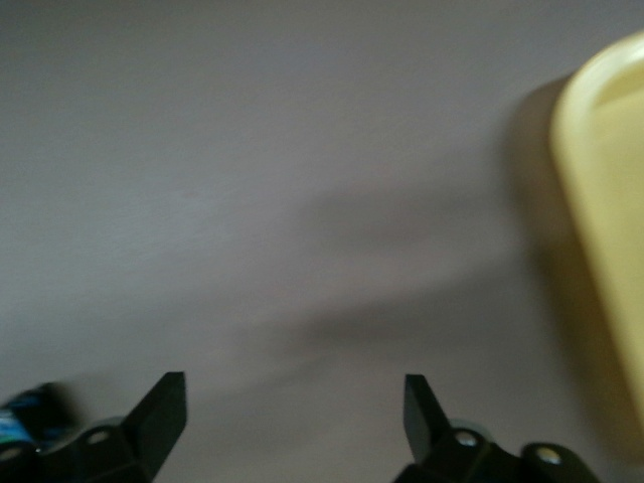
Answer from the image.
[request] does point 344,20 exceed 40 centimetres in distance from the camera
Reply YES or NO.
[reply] NO
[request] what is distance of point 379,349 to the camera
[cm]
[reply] 22.4 centimetres
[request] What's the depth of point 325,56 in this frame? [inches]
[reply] 8.2 inches
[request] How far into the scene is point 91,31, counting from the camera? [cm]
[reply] 21.2 centimetres
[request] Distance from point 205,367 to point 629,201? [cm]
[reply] 25.4 centimetres
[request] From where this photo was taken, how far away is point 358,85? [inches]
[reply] 8.2 inches
